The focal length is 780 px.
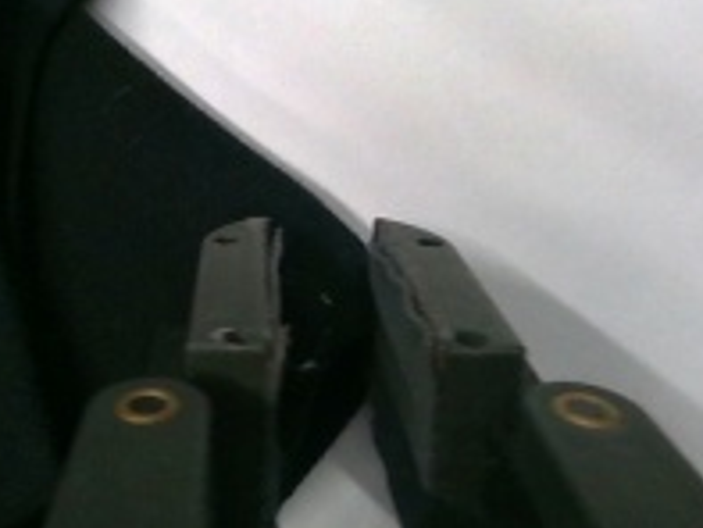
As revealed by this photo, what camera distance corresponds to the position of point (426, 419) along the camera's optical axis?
0.074 m

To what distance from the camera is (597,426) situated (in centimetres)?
6.6

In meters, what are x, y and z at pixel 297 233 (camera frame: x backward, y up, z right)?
(-0.098, 0.004, -0.007)

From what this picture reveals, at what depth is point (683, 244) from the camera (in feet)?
0.380

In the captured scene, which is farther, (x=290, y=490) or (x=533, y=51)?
(x=533, y=51)

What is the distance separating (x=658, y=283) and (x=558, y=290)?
13 millimetres

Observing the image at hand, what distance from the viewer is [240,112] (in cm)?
13.1

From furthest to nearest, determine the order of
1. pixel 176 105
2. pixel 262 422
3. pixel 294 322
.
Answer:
1. pixel 176 105
2. pixel 294 322
3. pixel 262 422

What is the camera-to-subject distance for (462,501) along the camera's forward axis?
0.075 metres

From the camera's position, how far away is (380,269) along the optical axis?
0.090 meters

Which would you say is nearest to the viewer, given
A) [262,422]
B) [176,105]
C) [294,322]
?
[262,422]

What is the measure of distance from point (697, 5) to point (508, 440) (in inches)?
3.52

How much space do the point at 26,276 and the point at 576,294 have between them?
77 millimetres

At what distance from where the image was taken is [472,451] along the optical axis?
0.243 feet

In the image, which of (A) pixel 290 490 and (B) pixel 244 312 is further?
(A) pixel 290 490

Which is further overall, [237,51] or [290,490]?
[237,51]

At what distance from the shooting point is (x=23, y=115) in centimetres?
12.3

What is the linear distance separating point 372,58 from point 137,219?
5.1cm

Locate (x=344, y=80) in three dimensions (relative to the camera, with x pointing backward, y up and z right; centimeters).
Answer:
(-13.0, 3.1, -0.1)

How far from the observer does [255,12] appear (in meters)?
0.136

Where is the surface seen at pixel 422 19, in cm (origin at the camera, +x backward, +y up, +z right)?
(-13.2, 4.1, 1.2)
